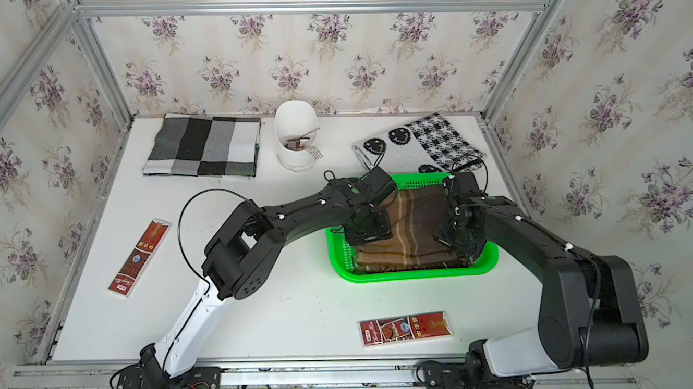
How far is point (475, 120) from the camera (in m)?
1.240
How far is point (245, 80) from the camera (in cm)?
116.9
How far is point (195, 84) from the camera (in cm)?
118.1
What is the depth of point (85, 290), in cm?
88.0
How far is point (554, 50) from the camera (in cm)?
98.6
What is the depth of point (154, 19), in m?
1.014
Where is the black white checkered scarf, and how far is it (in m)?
(185, 145), 1.122 m
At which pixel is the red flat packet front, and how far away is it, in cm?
(429, 325), 80.9 cm
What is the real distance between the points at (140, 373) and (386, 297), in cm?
51.9
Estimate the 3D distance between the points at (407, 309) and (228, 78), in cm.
80.0
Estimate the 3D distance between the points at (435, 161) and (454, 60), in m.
0.319
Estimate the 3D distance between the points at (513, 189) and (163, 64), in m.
1.073
